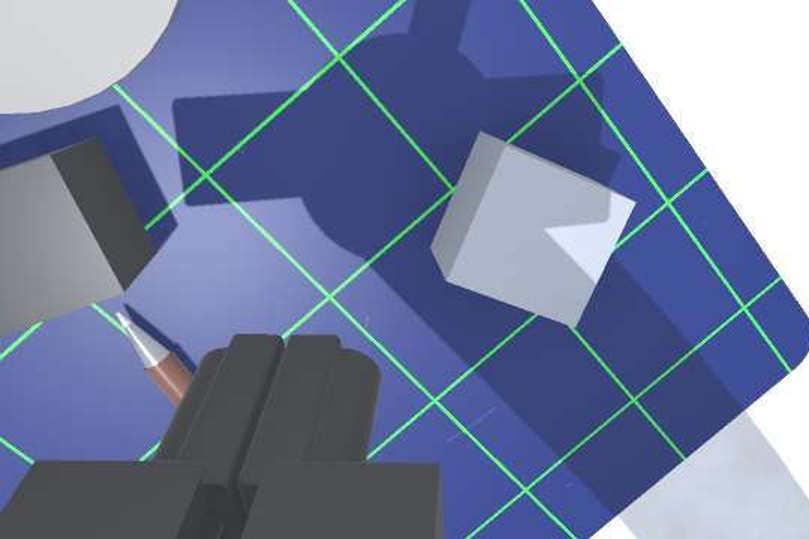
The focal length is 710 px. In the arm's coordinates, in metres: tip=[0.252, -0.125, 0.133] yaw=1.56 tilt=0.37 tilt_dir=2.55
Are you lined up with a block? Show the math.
Block: at (65, 235)
Going straight down, the gripper lands at: (312, 209)
Offset right in the image ≈ -0.059 m
Offset up in the image ≈ 0.003 m
Image right, in the arm's axes = (cos(yaw), sin(yaw)) = (cos(1.56), sin(1.56)) = (0.011, 1.000)
Image up, in the arm's axes = (-sin(yaw), cos(yaw)) = (-1.000, 0.011)
Move = offset right * image right + offset up * image up = -0.059 * (0.011, 1.000) + 0.003 * (-1.000, 0.011) = (-0.004, -0.059) m
Target = tip + move = (0.252, -0.125) + (-0.004, -0.059) = (0.248, -0.184) m
Length of the move = sqrt((-0.004)^2 + (-0.059)^2) = 0.059 m
Lined up (within 0.02 m)? 0.059 >= 0.02, so no
